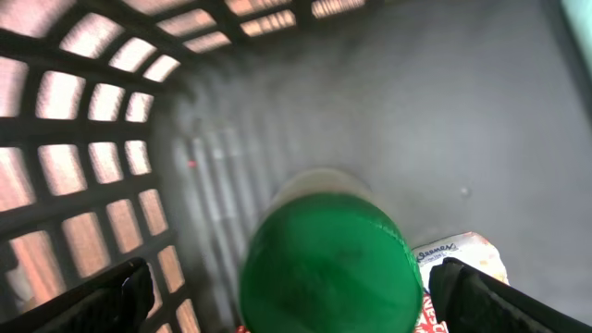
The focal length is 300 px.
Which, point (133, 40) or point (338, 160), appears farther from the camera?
point (338, 160)

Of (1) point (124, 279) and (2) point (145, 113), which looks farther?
(2) point (145, 113)

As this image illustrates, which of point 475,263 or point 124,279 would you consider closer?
point 124,279

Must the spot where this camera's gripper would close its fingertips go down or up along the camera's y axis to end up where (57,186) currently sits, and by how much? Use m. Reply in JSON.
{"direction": "up", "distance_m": 0.026}

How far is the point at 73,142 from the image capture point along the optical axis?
0.13 meters

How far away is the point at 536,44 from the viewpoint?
0.17m

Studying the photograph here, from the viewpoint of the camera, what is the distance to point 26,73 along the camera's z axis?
104mm

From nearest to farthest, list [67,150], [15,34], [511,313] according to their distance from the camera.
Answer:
1. [511,313]
2. [15,34]
3. [67,150]

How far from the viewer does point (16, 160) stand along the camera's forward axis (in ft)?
0.34

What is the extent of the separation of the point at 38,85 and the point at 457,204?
0.21 meters

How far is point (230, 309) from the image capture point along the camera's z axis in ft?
0.66

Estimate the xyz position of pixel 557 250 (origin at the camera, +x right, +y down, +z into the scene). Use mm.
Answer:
(158, 50, 179)

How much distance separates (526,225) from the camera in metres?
0.18

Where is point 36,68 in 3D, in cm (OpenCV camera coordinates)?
(-9.3, -3.5, 10.6)

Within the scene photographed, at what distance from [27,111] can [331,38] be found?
5.76 inches

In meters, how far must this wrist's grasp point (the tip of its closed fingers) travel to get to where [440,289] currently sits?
0.05

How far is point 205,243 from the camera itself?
0.643ft

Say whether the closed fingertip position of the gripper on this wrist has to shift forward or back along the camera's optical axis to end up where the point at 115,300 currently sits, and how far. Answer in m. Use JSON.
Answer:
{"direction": "back", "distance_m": 0.018}

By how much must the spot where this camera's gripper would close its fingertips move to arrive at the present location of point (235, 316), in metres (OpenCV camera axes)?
(-0.041, 0.068, 0.107)

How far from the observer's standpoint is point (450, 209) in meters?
0.18

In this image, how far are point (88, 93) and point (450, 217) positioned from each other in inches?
7.95

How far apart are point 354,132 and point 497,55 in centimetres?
9.0

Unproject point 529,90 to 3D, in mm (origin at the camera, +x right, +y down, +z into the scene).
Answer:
(132, -44, 169)

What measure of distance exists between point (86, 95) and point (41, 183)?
4.1 centimetres

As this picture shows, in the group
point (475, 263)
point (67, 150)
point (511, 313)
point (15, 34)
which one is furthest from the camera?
point (475, 263)

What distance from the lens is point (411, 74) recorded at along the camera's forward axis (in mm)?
174

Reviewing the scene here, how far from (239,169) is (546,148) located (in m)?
0.18
